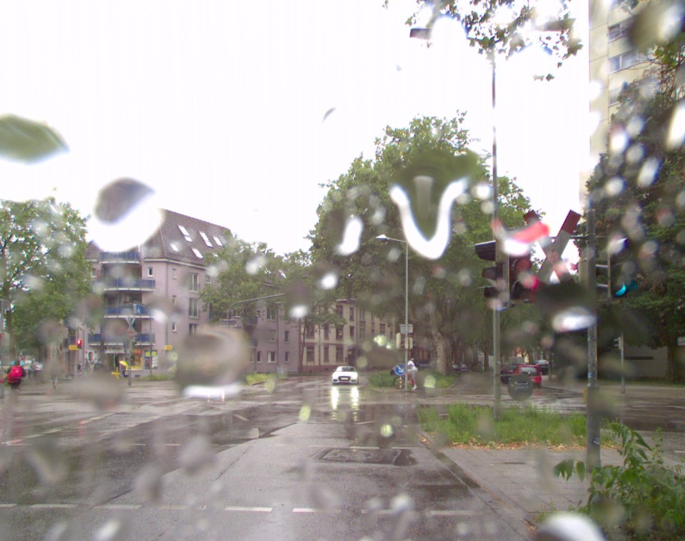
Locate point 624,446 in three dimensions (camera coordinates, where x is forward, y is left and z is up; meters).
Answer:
(8.85, -4.87, -3.01)

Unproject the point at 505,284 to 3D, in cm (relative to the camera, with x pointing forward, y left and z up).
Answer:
(729, -221, -22)

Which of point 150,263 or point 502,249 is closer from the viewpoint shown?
point 502,249

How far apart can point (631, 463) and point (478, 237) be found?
3.88 metres

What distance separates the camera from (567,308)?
716 cm

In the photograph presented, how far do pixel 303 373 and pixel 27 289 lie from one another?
112ft

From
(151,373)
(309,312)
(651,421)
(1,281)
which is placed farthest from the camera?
(309,312)

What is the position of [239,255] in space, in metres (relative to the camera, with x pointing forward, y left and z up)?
(54.94, 10.90, 1.37)

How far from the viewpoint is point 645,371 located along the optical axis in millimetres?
6680

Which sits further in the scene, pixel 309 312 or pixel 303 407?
pixel 309 312

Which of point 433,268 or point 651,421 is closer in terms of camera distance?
point 651,421

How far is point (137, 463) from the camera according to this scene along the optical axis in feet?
107

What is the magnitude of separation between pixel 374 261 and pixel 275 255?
2386 cm

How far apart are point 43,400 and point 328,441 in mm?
16919

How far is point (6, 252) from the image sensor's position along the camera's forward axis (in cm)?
4184

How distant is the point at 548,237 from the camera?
288 inches

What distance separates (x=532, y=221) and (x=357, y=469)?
71.4 feet

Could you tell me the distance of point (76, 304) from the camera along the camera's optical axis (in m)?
38.0

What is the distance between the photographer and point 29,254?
3467 centimetres

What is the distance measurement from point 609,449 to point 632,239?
3.71 meters

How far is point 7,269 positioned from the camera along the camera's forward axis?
41719 millimetres

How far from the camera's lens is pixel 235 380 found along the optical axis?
34861mm

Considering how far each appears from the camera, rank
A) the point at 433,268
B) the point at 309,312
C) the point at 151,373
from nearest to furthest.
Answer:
1. the point at 433,268
2. the point at 151,373
3. the point at 309,312
